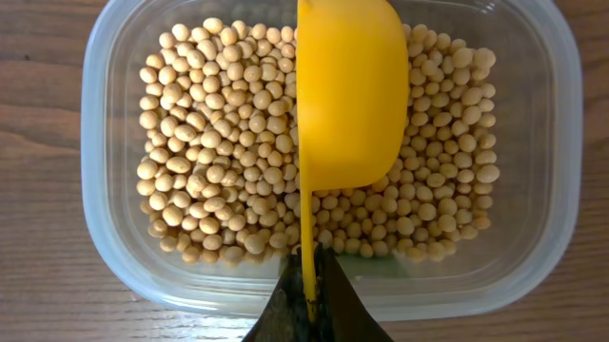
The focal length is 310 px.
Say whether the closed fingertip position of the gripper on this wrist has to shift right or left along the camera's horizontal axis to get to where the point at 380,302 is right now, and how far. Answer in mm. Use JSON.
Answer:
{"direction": "right", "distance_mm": 27}

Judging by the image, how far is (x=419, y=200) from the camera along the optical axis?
0.418 feet

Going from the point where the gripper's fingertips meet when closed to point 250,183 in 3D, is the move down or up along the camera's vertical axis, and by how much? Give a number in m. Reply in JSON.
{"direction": "up", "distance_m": 0.029}

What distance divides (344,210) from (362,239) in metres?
0.014

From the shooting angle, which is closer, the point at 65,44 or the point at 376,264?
the point at 376,264

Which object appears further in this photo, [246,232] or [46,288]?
[46,288]

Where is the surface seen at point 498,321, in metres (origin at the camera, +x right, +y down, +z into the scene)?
(0.112, 0.087, 0.174)

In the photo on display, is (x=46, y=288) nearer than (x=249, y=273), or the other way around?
(x=249, y=273)

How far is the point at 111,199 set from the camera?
0.331 feet

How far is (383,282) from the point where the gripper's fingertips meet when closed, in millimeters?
33

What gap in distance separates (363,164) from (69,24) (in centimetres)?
18.1

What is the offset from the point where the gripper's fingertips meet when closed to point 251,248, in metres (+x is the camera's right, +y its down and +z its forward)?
(-0.018, -0.006, 0.018)

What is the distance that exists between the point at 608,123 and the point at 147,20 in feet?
0.780

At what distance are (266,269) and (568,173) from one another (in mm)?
107

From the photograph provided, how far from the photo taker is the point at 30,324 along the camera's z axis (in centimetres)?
17.0

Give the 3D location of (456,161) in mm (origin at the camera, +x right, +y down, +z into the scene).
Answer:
(64, -3, 127)

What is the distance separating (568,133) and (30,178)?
0.810ft

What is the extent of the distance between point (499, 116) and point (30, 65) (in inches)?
9.30

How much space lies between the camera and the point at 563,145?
10.0 cm

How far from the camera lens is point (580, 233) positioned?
174mm

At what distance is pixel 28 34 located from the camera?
0.168 metres

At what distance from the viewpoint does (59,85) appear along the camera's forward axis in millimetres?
168

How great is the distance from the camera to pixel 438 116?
0.128 metres

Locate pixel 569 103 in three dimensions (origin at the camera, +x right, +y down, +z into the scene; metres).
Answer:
(0.087, -0.022, 0.100)

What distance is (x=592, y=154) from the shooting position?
0.173 metres
